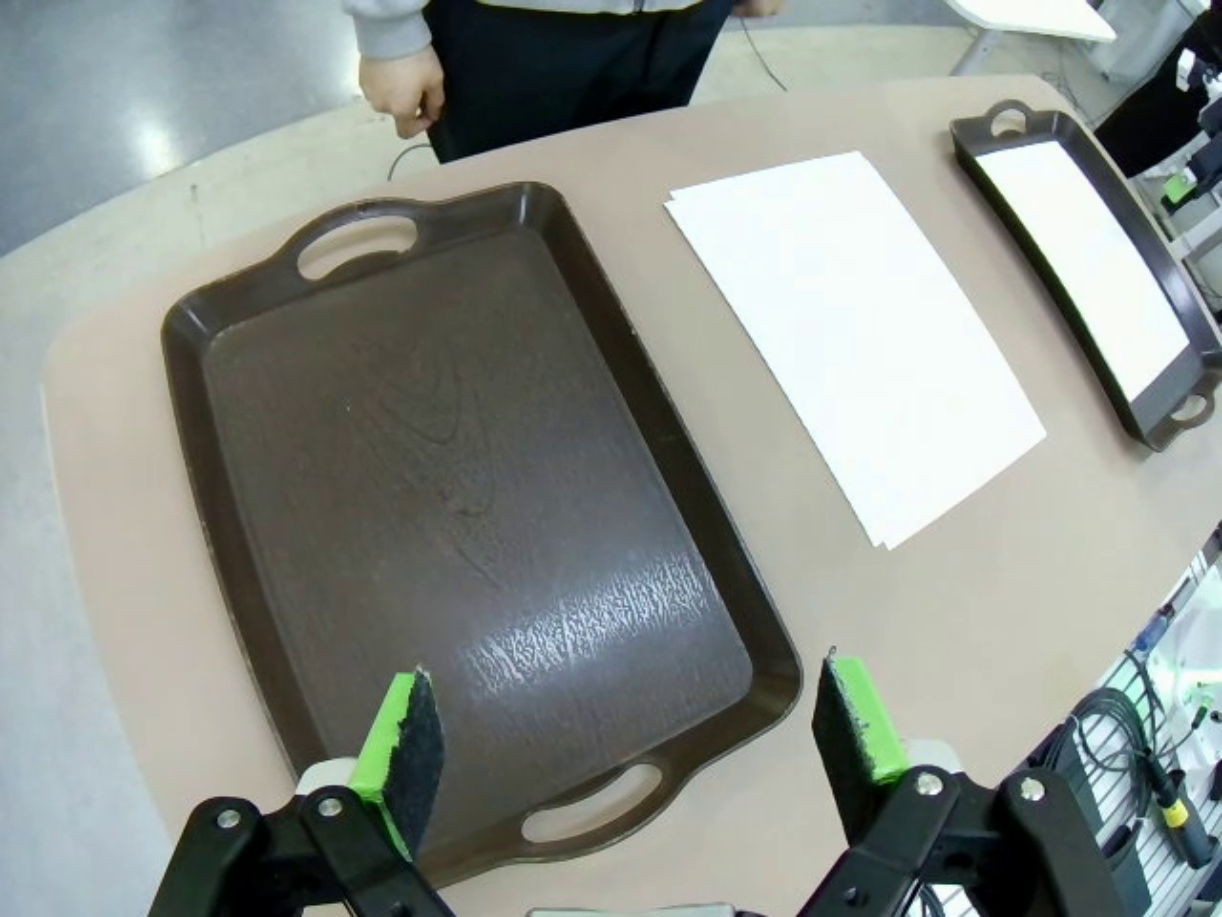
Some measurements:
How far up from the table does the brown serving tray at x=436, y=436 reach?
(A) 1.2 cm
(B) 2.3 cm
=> (B) 2.3 cm
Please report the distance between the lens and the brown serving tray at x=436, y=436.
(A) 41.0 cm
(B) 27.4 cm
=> (A) 41.0 cm
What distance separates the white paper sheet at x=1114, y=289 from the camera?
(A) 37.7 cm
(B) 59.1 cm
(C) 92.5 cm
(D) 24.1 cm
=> (B) 59.1 cm
